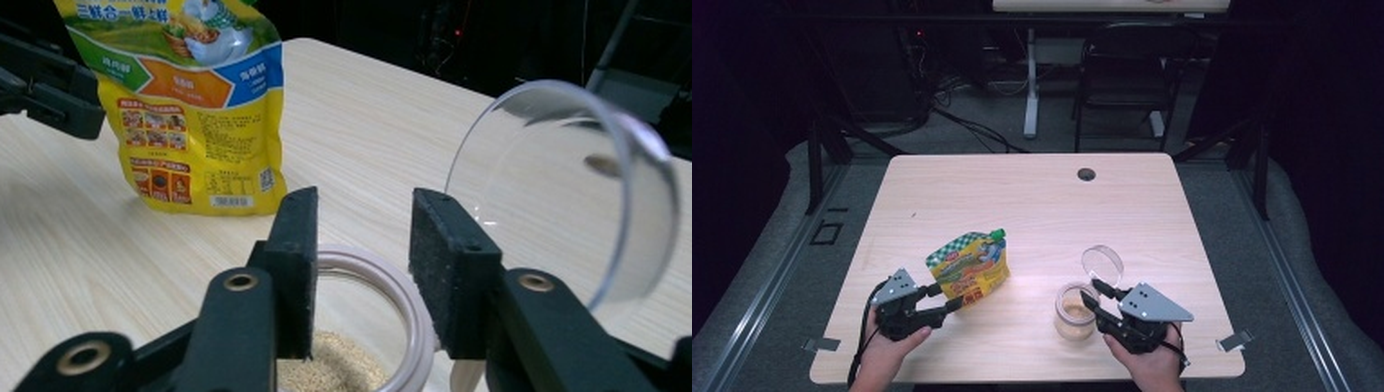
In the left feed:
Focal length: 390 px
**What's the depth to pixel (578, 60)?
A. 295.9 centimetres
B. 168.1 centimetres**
B. 168.1 centimetres

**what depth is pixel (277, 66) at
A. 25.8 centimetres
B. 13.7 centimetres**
A. 25.8 centimetres

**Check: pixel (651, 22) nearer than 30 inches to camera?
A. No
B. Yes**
A. No

